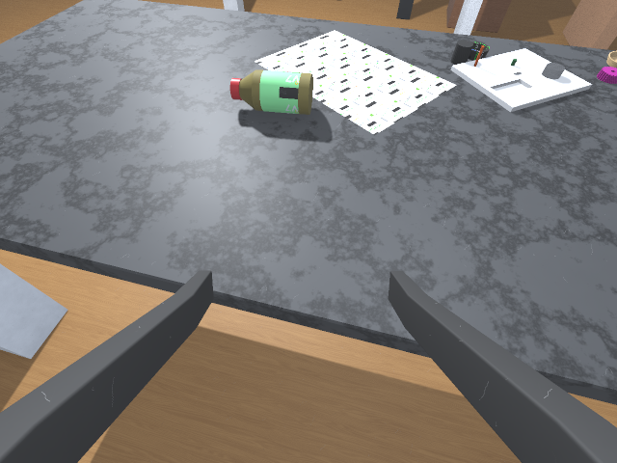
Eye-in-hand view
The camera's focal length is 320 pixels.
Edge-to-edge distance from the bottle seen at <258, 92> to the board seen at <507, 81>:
27.2 cm
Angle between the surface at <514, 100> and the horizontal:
1 degree
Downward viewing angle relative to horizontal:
53 degrees
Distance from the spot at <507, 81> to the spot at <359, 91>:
25.1 cm
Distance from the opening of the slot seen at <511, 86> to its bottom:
0.6 cm
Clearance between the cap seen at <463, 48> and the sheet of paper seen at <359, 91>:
6.1 cm
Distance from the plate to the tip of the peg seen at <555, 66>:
1.4 cm
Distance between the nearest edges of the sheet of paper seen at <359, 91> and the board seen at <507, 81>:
2.5 cm
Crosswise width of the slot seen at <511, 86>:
2.8 cm
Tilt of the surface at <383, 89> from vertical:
90 degrees
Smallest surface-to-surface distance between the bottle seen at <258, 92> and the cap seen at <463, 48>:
29.0 cm
